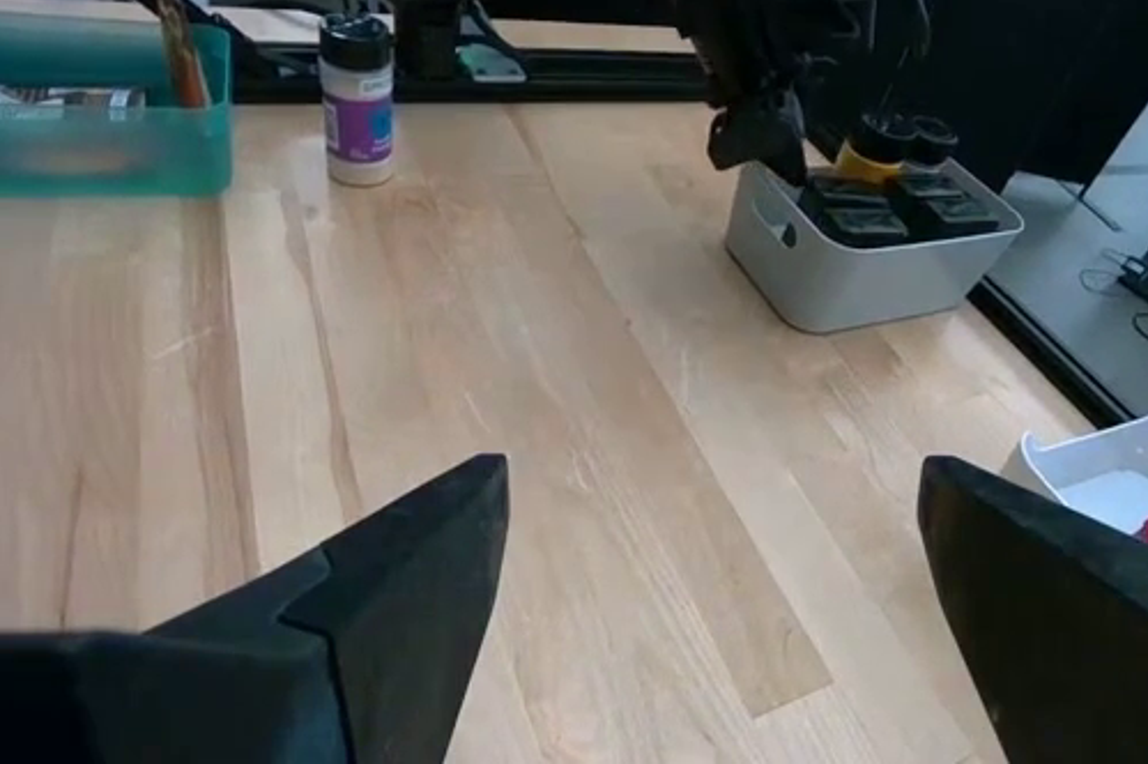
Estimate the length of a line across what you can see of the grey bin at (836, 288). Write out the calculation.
True size ~ 20.9 cm
Edges: (728, 249), (1008, 246)
Size in the image = sqrt((1008 - 728)**2 + (249 - 246)**2) = 280 px
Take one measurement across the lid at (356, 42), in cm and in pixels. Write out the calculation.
True size ~ 4.4 cm
Edges: (320, 42), (389, 42)
Size in the image = 389 - 320 = 69 px
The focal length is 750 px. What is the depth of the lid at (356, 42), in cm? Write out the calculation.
Depth = focal length * true size / size in the image = 750 * 4.4 / 69 = 47.8 cm
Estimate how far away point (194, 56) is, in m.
0.500
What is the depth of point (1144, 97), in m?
2.677
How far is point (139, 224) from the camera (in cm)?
47.7
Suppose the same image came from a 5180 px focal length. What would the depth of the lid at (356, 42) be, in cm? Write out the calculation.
Depth = focal length * true size / size in the image = 5180 * 4.4 / 69 = 330.3 cm
